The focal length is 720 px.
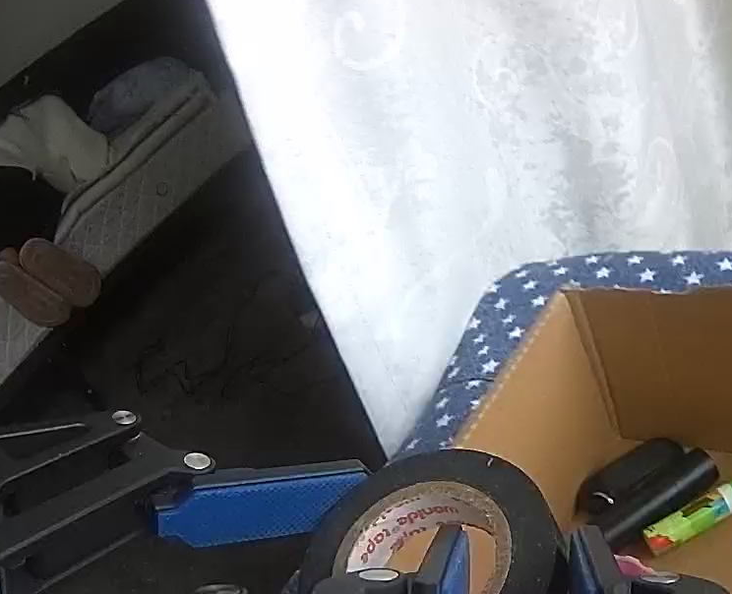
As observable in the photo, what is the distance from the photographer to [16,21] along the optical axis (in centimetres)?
269.8

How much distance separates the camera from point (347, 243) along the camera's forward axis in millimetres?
475

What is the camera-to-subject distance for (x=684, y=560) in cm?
32.3

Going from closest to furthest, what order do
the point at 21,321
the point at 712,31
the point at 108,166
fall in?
the point at 712,31, the point at 21,321, the point at 108,166

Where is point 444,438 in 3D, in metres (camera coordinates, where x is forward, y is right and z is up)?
(0.488, 0.052, -0.095)

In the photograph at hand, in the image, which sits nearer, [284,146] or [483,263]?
[284,146]

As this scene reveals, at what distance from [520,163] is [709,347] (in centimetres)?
31.1

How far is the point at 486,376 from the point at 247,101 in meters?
0.265

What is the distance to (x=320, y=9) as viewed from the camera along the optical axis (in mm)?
455

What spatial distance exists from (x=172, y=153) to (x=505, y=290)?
1680mm

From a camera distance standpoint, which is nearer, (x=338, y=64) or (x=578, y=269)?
(x=338, y=64)

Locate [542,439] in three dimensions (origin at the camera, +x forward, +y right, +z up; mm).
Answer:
(361, 89, -72)

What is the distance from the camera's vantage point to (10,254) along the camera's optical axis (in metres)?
1.654

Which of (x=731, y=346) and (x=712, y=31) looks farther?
(x=712, y=31)

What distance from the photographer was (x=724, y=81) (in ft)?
2.669

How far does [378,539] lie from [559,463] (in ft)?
0.816

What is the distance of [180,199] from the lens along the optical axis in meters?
2.125

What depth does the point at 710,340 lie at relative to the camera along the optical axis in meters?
0.332

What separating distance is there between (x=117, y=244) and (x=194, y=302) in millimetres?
294

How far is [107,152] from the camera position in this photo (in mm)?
2040

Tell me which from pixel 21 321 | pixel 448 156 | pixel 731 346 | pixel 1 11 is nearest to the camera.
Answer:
pixel 731 346

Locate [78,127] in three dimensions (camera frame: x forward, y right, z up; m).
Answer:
(1.987, -0.848, 0.494)

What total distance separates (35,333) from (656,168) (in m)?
1.609
